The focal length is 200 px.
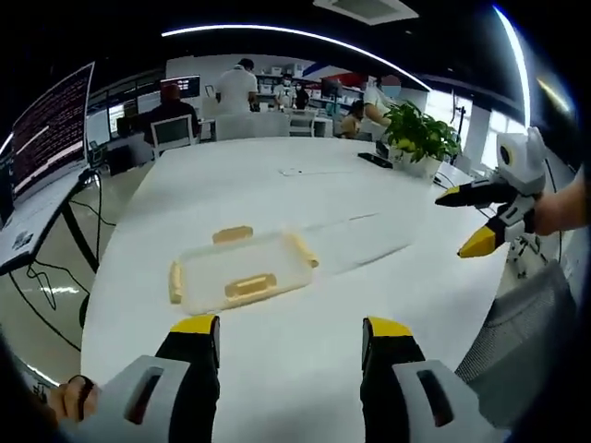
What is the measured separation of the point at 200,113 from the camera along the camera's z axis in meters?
2.579

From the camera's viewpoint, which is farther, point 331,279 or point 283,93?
point 283,93

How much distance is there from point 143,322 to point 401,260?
1.283ft

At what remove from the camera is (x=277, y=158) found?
0.687 meters

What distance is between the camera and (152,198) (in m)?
0.405

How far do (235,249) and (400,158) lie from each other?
863 mm

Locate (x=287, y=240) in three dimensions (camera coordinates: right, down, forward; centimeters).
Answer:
(-0.8, 1.9, 31.4)

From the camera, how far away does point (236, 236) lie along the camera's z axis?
279 millimetres

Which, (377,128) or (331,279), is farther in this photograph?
(377,128)

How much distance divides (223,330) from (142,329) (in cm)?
10.7

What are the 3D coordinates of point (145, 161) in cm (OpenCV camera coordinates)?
(-305.4, -140.2, 303.3)

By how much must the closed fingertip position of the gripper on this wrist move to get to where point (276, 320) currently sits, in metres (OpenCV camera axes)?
(-0.015, 0.053, 0.077)

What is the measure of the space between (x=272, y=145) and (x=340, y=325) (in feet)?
2.770

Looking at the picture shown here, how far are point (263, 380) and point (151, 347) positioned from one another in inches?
5.12

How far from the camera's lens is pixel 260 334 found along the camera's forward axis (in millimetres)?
185

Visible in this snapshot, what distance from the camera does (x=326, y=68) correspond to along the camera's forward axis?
4.458 m

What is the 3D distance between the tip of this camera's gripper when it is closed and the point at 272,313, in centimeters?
9.8

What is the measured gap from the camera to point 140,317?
17.0 cm

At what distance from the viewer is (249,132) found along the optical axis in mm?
1038

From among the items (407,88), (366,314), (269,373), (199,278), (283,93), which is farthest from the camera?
(407,88)

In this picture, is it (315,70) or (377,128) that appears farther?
(315,70)

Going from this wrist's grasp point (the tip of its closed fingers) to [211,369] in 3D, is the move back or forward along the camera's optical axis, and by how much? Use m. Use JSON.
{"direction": "back", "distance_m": 0.061}

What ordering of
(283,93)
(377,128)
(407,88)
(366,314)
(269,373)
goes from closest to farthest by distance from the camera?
(269,373) → (366,314) → (377,128) → (283,93) → (407,88)

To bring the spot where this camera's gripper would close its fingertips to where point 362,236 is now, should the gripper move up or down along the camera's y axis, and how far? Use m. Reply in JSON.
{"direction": "up", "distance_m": 0.036}

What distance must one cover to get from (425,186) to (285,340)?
751 mm

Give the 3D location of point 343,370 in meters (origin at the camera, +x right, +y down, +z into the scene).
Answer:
(0.051, 0.144, 0.154)

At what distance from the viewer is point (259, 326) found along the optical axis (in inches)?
7.60
